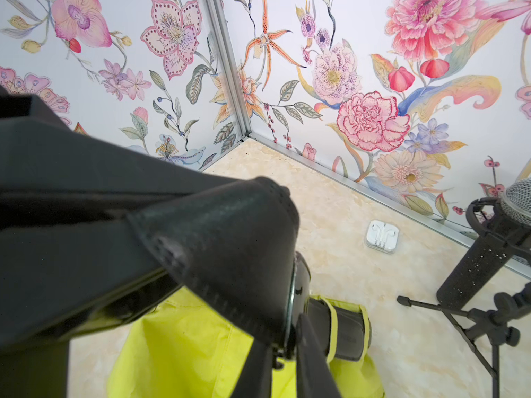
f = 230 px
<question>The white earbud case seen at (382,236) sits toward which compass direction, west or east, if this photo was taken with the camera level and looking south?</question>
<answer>West</answer>
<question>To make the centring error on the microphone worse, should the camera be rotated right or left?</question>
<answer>Left</answer>
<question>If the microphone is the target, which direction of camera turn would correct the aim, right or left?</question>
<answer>Right</answer>
